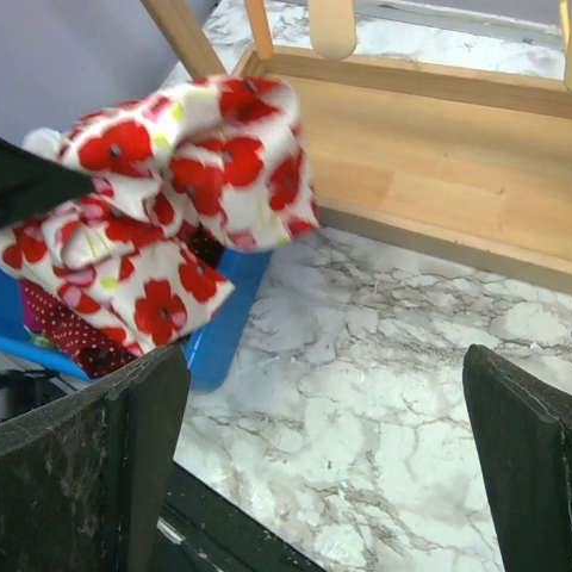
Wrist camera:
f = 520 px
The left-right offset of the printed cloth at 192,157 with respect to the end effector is 113 mm to the left.
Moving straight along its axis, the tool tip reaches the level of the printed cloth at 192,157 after 264 mm.
